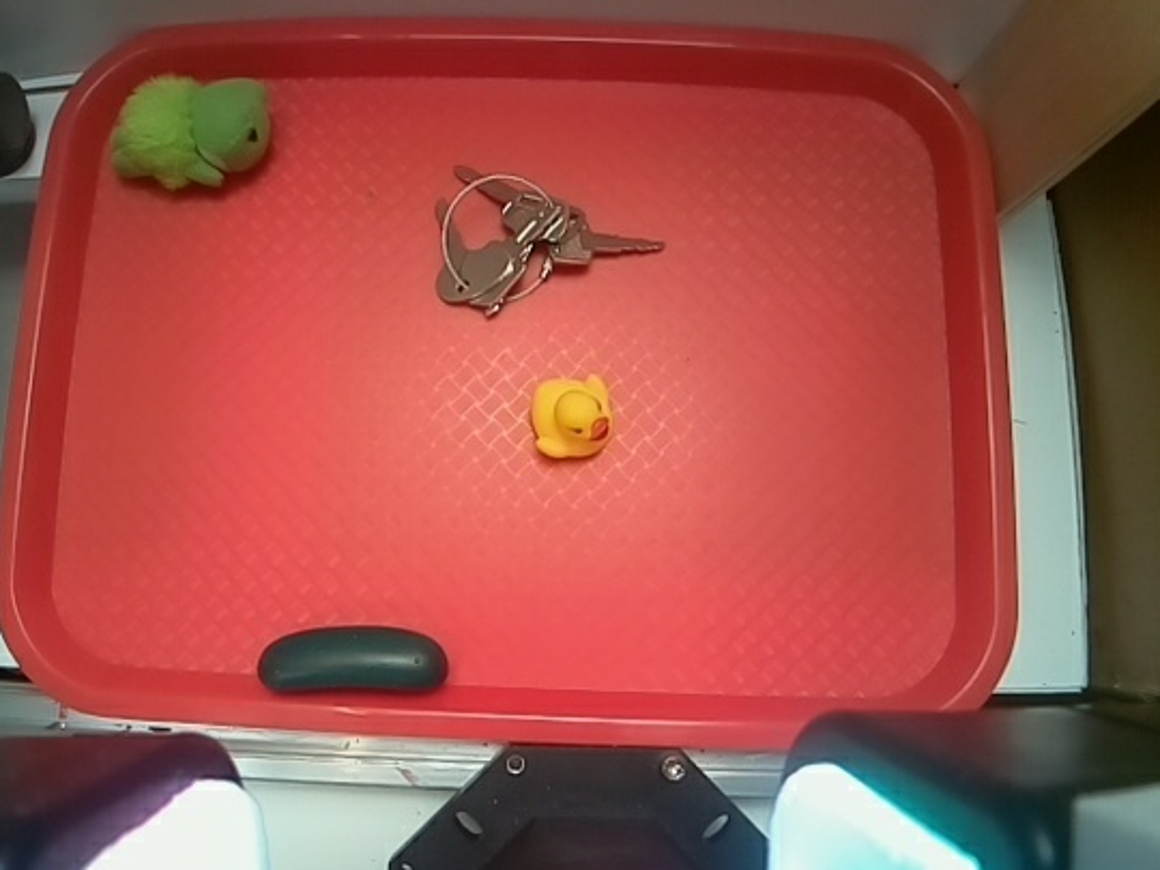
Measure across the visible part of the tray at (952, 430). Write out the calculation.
Real size ~ 42.2 cm
Edge pixels: (17, 366), (1006, 398)
Apparent size = sqrt((1006 - 17)**2 + (398 - 366)**2) = 990 px
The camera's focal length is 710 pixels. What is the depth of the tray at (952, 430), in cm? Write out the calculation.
Depth = focal length * real size / apparent size = 710 * 42.2 / 990 = 30.3 cm
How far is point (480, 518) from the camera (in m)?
0.295
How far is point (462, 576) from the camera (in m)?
0.293
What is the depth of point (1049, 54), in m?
0.254
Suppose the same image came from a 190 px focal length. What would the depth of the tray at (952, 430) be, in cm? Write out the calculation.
Depth = focal length * real size / apparent size = 190 * 42.2 / 990 = 8.1 cm
